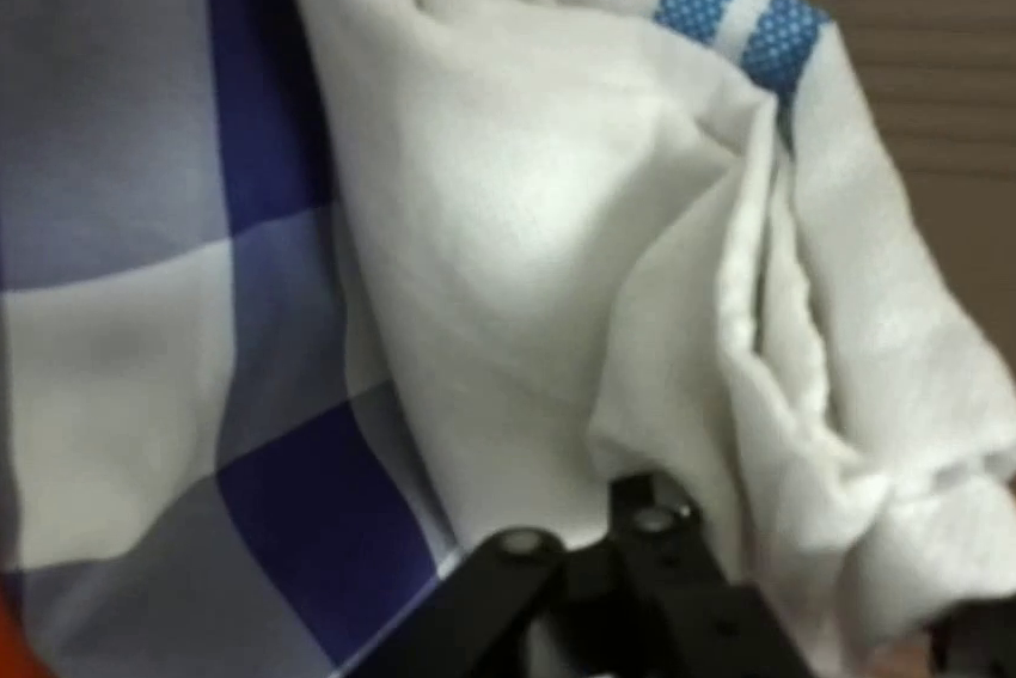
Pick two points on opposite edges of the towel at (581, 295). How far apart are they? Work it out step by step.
True size ≈ 9.1 cm
Endpoints: (396, 382), (886, 155)
Apparent size = √((886 - 396)² + (382 - 155)²) = 540 px
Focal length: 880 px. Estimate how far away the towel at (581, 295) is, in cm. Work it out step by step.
Depth = focal length · true size / apparent size = 880 · 9.1 / 540 = 14.8 cm
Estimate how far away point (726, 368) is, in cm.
12.8
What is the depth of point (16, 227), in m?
0.11
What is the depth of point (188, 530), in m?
0.14
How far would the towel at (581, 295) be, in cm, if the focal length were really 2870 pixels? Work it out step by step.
Depth = focal length · true size / apparent size = 2870 · 9.1 / 540 = 48.4 cm
